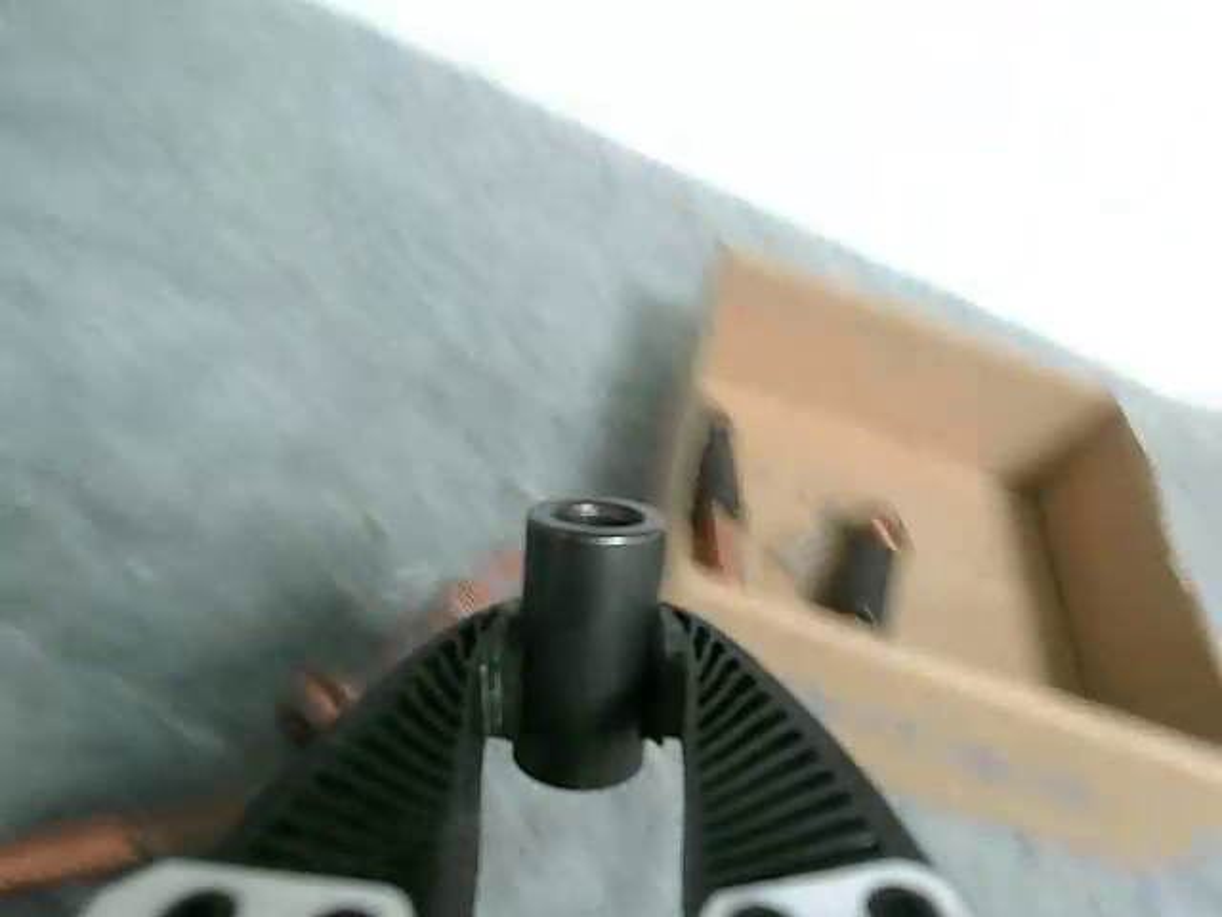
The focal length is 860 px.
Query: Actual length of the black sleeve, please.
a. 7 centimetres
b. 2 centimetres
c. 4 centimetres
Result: c. 4 centimetres
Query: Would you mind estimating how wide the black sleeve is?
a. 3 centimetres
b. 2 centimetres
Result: b. 2 centimetres
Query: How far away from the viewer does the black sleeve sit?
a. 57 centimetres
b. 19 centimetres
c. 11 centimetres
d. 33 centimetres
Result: c. 11 centimetres
